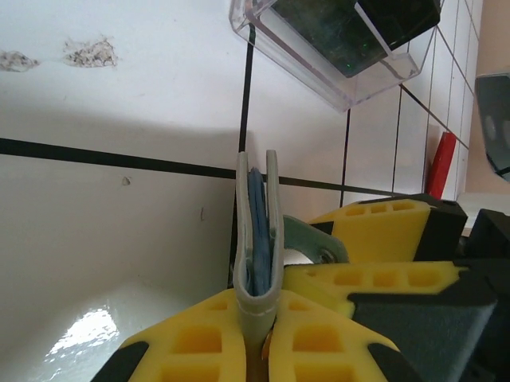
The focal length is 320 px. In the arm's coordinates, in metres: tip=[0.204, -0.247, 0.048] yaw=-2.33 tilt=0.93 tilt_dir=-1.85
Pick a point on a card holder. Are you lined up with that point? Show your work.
Card holder: at (259, 231)
Spot straight below the gripper: (178, 277)
Offset right in the picture ≈ -0.005 m, after correcting for the viewing angle (in raw pixels, the point is right of the landing spot)
Offset up in the picture ≈ 0.024 m
Picture right, in the arm's axes = (cos(yaw), sin(yaw)) = (cos(-2.33), sin(-2.33)) = (-0.688, -0.725)
Picture up, in the arm's axes = (-sin(yaw), cos(yaw)) = (0.725, -0.688)
Move = offset right × picture right + offset up × picture up = -0.005 × (-0.688, -0.725) + 0.024 × (0.725, -0.688) = (0.021, -0.013) m
New position = tip + move = (0.204, -0.247) + (0.021, -0.013) = (0.225, -0.260) m
Length of the move = √(0.021² + (-0.013)²) = 0.025 m
Lined up (within 0.02 m)? 0.025 ≥ 0.02, so no
